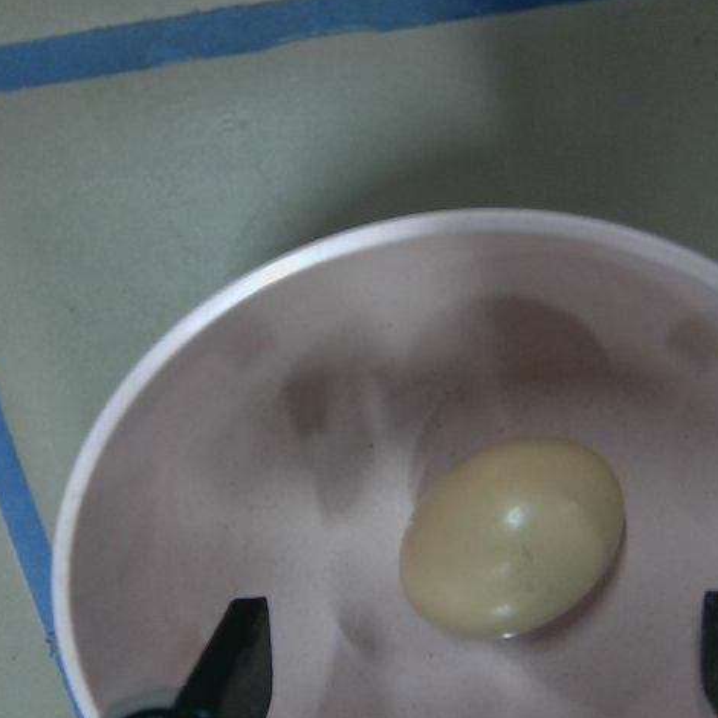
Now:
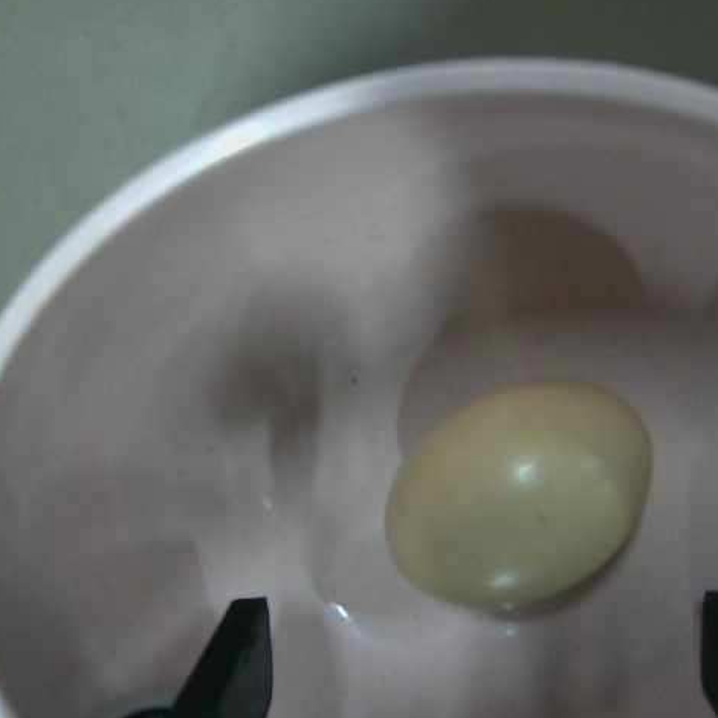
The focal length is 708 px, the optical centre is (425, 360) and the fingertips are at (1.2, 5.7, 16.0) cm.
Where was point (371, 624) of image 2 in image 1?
[392, 662]
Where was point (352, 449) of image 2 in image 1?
[369, 505]
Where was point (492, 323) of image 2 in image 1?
[486, 392]
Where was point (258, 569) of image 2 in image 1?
[292, 610]
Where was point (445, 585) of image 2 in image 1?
[448, 615]
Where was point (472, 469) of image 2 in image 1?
[471, 516]
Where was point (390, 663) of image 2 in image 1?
[407, 696]
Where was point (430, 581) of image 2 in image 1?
[435, 611]
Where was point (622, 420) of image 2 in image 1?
[595, 471]
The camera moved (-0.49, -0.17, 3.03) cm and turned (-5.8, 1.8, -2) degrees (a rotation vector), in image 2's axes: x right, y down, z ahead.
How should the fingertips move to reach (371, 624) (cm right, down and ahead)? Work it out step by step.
In image 1: (392, 662)
Lens distortion: small
Without the rotation = (392, 662) rotated by (5.8, -1.8, 2) degrees = (362, 579)
Shift in y = 579 − 624 = -45 px
Pixels from centre = 579 − 360 = 219 px
Depth = (focal length × move down − pixels from centre × move ahead) / shift = (708 × (-0.17) − 219 × 3.03) / (-45) = (-120.36 − 663.57) / (-45) = -783.93 / (-45) = 17.4 cm
Right of the camera = (x − centre x) × depth / focal length = (371 − 425) × 17.4 / 708 = -1.3 cm
Down from the camera = (y − centre y) × depth / focal length = (624 − 360) × 17.4 / 708 = 6.5 cm
Offset = (right, down, depth) − fingertips = (-1.3, 6.5, 17.4) − (1.2, 5.7, 16.0) = (-2.5, 0.8, 1.4) cm
Would closing now pinch that exact spot? maybe
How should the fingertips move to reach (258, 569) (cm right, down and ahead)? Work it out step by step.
In image 1: (292, 610)
Lens distortion: small
Without the rotation = (292, 610) rotated by (5.8, -1.8, 2) degrees = (266, 528)
Shift in y = 528 − 569 = -41 px
Pixels from centre = 528 − 360 = 168 px
Depth = (focal length × move down − pixels from centre × move ahead) / shift = (708 × (-0.17) − 168 × 3.03) / (-41) = (-120.36 − 509.04) / (-41) = -629.4 / (-41) = 15.4 cm
Right of the camera = (x − centre x) × depth / focal length = (258 − 425) × 15.4 / 708 = -3.6 cm
Down from the camera = (y − centre y) × depth / focal length = (569 − 360) × 15.4 / 708 = 4.5 cm
Offset = (right, down, depth) − fingertips = (-3.6, 4.5, 15.4) − (1.2, 5.7, 16.0) = (-4.8, -1.2, -0.6) cm
Would closing now pinch that exact spot? maybe
